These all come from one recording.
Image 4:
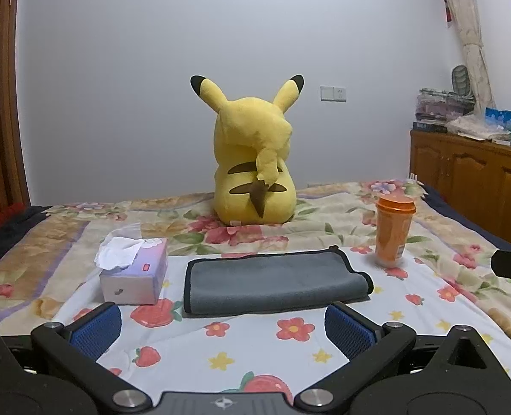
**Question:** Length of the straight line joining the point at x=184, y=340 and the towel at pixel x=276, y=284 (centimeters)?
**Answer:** 18.4

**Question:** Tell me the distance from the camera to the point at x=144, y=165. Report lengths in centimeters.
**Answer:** 175.3

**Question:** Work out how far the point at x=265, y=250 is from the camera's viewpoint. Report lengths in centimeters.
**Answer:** 71.2

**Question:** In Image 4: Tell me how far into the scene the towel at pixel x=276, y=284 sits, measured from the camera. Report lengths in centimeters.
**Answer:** 50.5

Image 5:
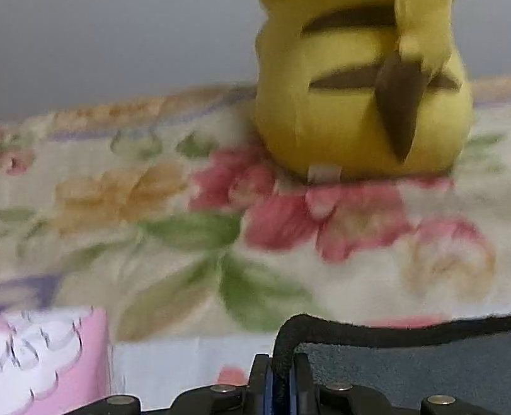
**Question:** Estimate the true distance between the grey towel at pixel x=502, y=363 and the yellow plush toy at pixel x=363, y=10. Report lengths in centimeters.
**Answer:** 32.2

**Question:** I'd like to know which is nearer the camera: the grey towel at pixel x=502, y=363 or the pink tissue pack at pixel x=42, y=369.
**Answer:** pink tissue pack

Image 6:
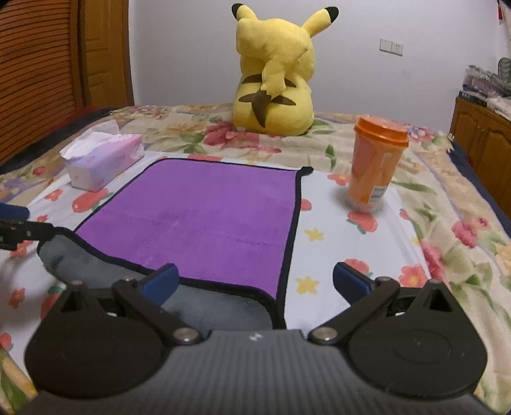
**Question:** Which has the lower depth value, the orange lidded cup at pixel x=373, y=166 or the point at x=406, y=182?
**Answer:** orange lidded cup at pixel x=373, y=166

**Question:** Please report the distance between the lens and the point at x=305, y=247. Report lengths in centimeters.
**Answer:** 27.2

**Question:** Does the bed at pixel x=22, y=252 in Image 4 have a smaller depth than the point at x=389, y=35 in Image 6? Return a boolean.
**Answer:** True

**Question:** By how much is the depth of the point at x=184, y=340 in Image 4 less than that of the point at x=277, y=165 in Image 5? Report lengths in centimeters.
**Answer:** 10.0

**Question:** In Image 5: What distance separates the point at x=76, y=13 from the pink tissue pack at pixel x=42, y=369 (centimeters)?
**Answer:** 133.8

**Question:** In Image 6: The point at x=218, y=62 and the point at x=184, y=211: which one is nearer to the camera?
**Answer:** point at x=184, y=211

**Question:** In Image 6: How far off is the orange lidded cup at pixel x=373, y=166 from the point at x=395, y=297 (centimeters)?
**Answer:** 24.9

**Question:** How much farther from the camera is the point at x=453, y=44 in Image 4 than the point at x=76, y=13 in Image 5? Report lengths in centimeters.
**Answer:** 47.8

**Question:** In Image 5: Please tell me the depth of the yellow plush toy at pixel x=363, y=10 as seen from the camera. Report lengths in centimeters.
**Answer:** 39.5

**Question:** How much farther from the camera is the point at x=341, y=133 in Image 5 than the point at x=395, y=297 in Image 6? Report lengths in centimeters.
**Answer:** 33.3

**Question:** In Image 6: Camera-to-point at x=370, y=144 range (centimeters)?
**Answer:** 27.3

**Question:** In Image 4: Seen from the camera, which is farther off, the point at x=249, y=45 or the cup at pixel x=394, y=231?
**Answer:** point at x=249, y=45

